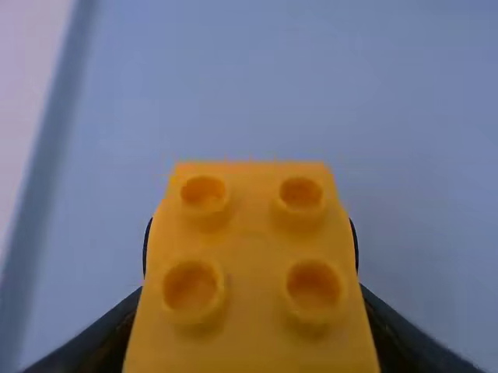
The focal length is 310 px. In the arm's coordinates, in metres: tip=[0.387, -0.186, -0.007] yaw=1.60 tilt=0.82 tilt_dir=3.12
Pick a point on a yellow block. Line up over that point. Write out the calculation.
Yellow block: pixel (250, 242)
Going straight down, the gripper lands at: (252, 301)
Offset right in the picture ≈ -0.002 m
Offset up in the picture ≈ 0.013 m
Picture right, in the arm's axes = (cos(yaw), sin(yaw)) = (cos(1.60), sin(1.60)) = (-0.029, 1.000)
Picture up, in the arm's axes = (-sin(yaw), cos(yaw)) = (-1.000, -0.029)
Move = offset right × picture right + offset up × picture up = -0.002 × (-0.029, 1.000) + 0.013 × (-1.000, -0.029) = (-0.013, -0.002) m
Goal = tip + move = (0.387, -0.186) + (-0.013, -0.002) = (0.374, -0.188) m
Length of the move = √((-0.013)² + (-0.002)²) = 0.013 m
Lined up already (within 0.02 m)? 0.013 < 0.02, so yes
